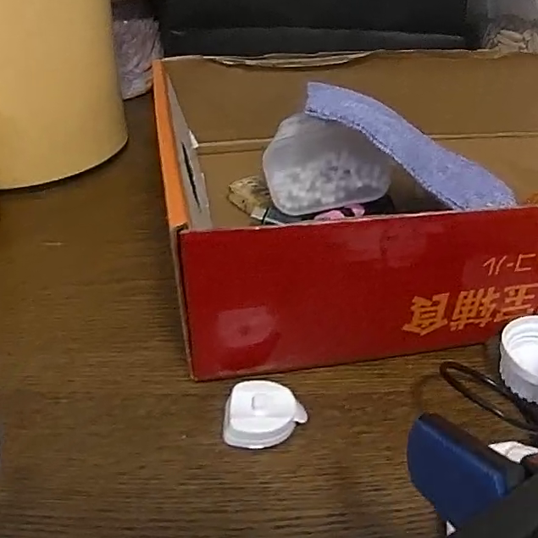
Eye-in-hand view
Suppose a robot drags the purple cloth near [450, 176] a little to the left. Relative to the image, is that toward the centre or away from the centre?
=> Toward the centre
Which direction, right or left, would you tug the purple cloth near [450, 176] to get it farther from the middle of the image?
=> Right
